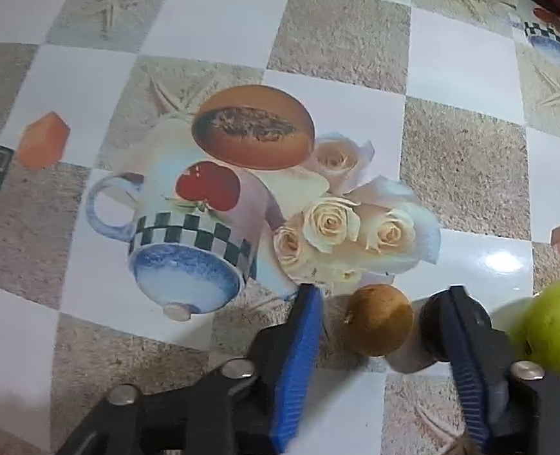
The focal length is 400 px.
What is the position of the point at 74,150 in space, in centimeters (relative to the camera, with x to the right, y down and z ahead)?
(-9.6, -3.1, 16.2)

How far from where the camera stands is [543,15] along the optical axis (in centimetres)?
19.6

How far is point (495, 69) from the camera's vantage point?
0.177 meters

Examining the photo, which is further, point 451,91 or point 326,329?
point 451,91

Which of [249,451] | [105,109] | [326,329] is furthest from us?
[105,109]

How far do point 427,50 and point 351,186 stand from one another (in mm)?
89

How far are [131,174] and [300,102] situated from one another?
0.264 feet

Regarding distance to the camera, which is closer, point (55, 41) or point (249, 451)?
point (249, 451)

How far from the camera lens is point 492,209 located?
159 mm

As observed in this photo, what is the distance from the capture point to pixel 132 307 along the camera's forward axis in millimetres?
146

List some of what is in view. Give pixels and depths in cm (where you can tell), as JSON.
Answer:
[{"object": "dark plum", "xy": [432, 327]}, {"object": "small brown round fruit", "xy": [378, 320], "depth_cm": 12.5}]

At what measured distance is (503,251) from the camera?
0.503 ft

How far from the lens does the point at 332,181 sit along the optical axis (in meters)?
0.161

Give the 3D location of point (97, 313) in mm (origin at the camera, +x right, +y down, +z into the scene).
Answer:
(-75, 35, 145)

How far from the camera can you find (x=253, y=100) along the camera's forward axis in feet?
0.555

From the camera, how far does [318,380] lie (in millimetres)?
140

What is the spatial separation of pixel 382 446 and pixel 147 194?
135 mm

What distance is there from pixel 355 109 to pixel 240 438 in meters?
0.143
